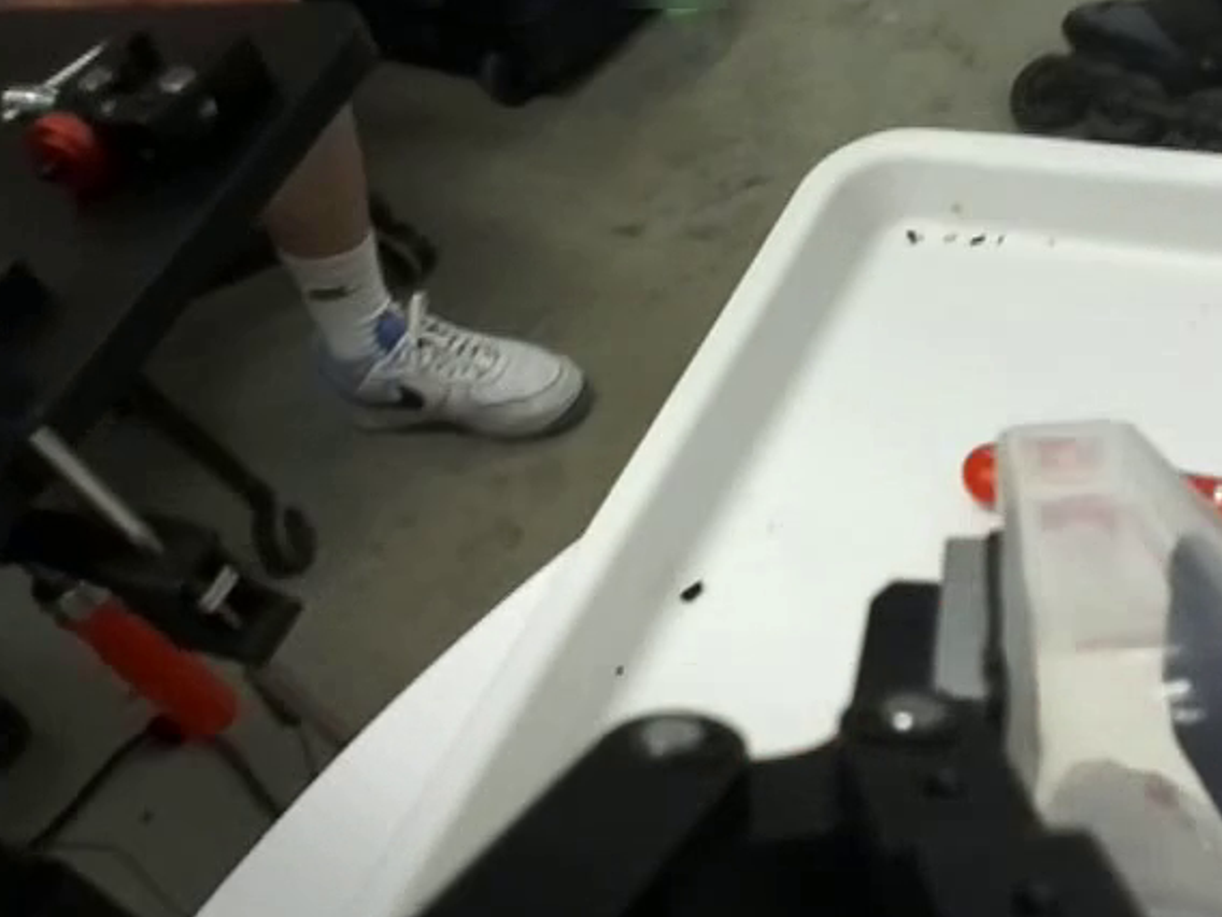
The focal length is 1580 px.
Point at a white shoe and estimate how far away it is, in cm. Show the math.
Position in the image: (470, 382)
Endpoints: (321, 356), (581, 376)
Apparent size = sqrt((581 - 321)^2 + (376 - 356)^2) = 261 px
Physical size ≈ 27.9 cm
Depth = focal length * physical size / apparent size = 1580 * 27.9 / 261 = 168.9 cm
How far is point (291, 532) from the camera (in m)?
1.677
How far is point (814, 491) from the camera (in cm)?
42.6
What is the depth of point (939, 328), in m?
0.453
